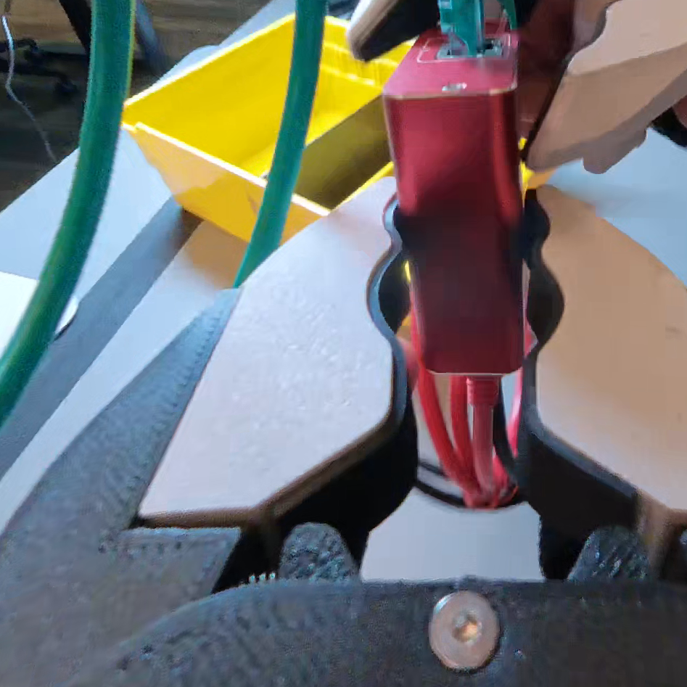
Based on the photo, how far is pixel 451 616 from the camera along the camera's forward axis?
2.22 inches

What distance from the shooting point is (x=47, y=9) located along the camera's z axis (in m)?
2.718

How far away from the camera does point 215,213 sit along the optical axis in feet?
1.654

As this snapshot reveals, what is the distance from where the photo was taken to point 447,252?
11.2cm

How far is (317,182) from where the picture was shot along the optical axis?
0.483 meters

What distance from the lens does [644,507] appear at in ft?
0.206

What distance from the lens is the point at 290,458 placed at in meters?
0.075

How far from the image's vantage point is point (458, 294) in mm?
117

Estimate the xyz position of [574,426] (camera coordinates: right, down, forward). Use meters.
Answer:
(0.029, 0.010, 0.071)

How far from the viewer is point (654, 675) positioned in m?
0.049

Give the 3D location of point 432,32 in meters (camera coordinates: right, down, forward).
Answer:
(0.020, -0.069, 0.118)

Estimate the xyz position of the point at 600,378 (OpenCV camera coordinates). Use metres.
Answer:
(0.035, 0.005, 0.075)
